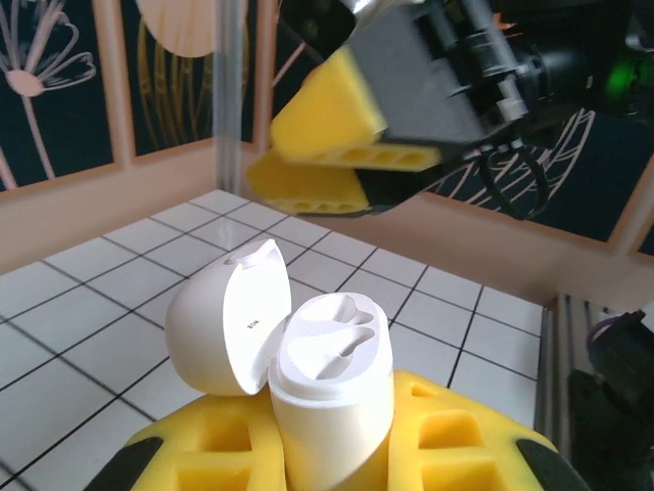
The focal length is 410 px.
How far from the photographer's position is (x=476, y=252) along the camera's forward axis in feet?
2.48

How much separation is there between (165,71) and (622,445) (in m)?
0.84

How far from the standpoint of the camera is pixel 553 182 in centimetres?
65.5

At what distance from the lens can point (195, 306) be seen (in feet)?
0.21

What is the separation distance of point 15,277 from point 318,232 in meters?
0.49

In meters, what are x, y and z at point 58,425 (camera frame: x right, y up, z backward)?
(-0.256, -0.170, -0.385)

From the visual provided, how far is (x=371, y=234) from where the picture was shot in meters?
0.84

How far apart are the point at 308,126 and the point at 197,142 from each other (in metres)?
0.78

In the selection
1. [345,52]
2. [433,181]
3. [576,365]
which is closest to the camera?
[345,52]

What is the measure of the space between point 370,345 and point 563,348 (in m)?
0.63

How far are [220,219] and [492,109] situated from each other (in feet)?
2.25

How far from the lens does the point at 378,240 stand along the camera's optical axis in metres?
0.84

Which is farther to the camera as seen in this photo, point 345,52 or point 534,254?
point 534,254

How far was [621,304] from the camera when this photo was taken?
2.222 ft

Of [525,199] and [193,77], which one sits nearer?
[525,199]

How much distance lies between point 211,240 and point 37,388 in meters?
0.35

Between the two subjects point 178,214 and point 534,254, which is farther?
point 178,214

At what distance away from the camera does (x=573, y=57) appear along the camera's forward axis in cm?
21.9

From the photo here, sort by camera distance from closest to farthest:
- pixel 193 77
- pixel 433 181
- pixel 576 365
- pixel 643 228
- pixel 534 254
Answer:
pixel 433 181
pixel 576 365
pixel 643 228
pixel 534 254
pixel 193 77

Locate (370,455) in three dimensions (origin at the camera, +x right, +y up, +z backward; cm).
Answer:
(0.7, -3.2, -6.3)

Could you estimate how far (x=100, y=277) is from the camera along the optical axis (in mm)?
588

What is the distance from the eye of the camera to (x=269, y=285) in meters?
0.09

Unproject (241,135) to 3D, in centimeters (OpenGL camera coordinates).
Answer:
(-18.6, 25.1, -90.2)
